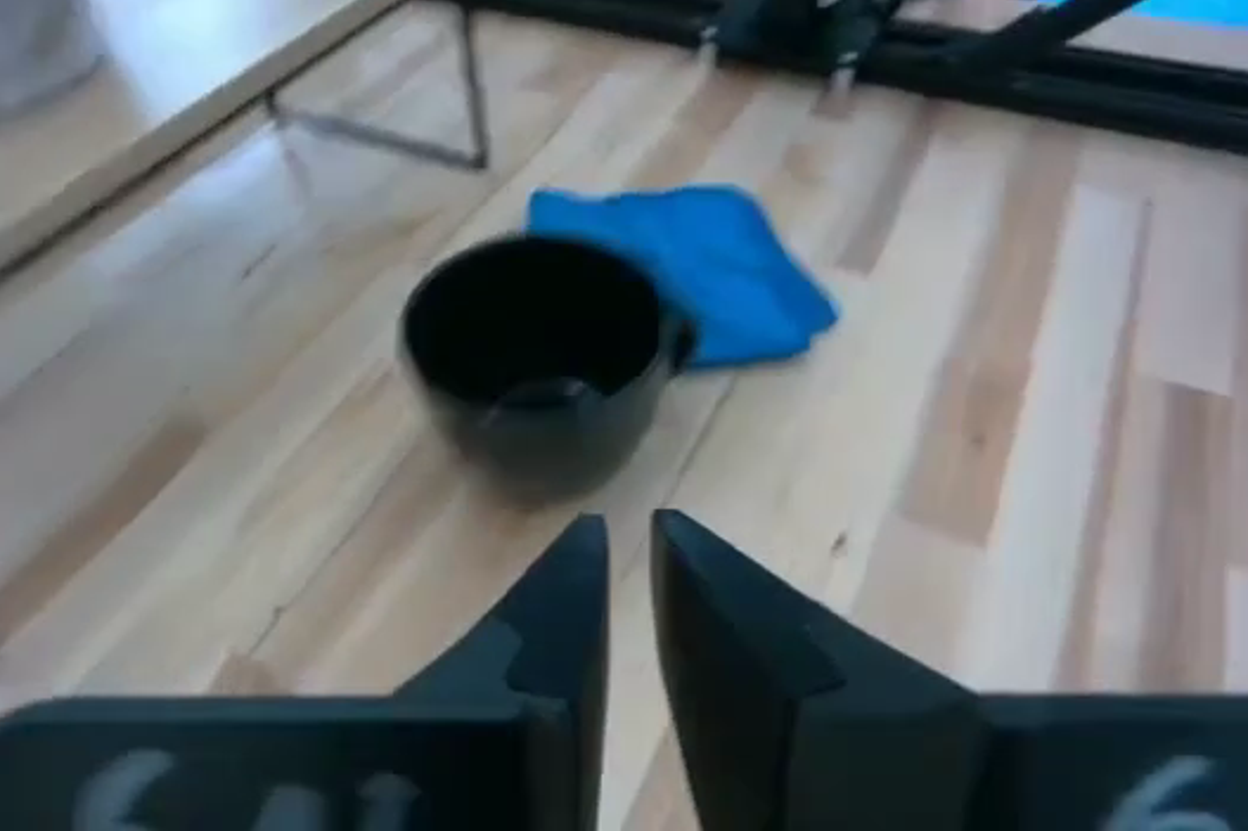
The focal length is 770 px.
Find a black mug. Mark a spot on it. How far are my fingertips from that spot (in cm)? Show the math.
Where the fingertips would meet: at (623, 546), depth ≈ 11.0 cm
Black mug: at (548, 342), depth ≈ 36.8 cm
Ahead = object depth - fingertip depth = 36.8 - 11.0 = 25.8 cm
Right of the fingertips ≈ -1.2 cm
Down from the fingertips ≈ -5.3 cm
Distance = √(ahead² + right² + down²) = √(25.8² + (-1.2)² + (-5.3)²) = 26.4 cm
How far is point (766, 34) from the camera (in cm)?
59.3
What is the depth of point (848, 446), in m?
0.372
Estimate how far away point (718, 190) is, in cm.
49.0
